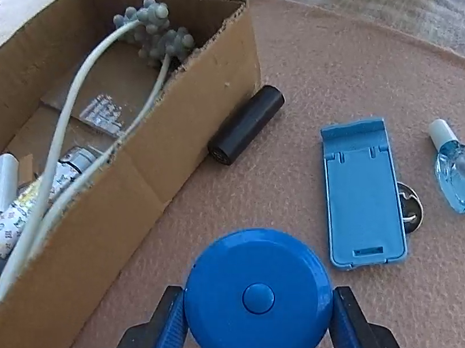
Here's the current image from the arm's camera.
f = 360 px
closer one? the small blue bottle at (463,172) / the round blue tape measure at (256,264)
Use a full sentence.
Between the small blue bottle at (463,172) and the round blue tape measure at (256,264), the one that comes first in depth is the round blue tape measure.
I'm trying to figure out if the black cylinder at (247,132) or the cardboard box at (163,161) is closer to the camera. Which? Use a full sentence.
Between the black cylinder at (247,132) and the cardboard box at (163,161), the lens is nearest to the cardboard box.
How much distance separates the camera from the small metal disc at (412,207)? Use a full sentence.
The camera is separated from the small metal disc at (412,207) by 0.167 m.
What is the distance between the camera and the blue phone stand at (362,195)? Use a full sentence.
The picture puts the blue phone stand at (362,195) at a depth of 0.168 m.
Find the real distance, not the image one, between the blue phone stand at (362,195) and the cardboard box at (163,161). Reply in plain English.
Straight-line distance, the blue phone stand at (362,195) to the cardboard box at (163,161): 0.096 m.
